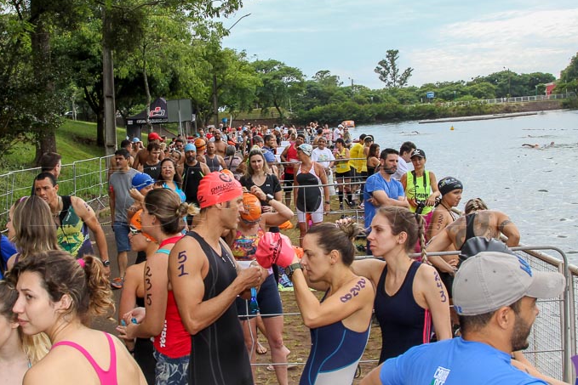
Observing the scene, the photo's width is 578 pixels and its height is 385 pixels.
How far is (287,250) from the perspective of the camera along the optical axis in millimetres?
3671

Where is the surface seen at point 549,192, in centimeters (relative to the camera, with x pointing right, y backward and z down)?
(1024, -2590, -3)

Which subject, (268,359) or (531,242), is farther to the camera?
(531,242)

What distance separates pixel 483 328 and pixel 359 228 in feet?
5.89

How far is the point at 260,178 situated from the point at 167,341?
210 inches

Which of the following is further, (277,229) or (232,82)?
(232,82)

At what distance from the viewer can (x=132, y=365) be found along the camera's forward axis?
7.89 feet

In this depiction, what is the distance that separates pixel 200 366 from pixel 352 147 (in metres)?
12.5

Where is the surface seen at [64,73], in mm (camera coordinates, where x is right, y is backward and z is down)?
(-5059, -13974, -2679)

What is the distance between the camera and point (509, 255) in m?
2.26

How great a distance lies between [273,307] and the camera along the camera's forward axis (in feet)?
17.8

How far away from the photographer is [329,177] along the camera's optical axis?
48.1ft

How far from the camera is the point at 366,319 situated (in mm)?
3337

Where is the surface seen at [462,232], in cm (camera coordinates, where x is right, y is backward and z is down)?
(140, -530, 32)

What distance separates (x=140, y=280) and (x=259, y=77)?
66.3 meters

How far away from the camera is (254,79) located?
2264 inches

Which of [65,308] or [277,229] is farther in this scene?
[277,229]

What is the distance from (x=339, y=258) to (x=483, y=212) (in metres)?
2.09

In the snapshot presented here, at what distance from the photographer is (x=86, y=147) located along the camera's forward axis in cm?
3301

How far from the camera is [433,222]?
6.84m

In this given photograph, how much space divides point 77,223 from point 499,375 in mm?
4550

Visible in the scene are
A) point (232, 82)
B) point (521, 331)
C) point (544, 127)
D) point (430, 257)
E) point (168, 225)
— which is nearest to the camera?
point (521, 331)

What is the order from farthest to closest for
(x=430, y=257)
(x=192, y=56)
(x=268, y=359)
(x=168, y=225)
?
(x=192, y=56) → (x=268, y=359) → (x=430, y=257) → (x=168, y=225)
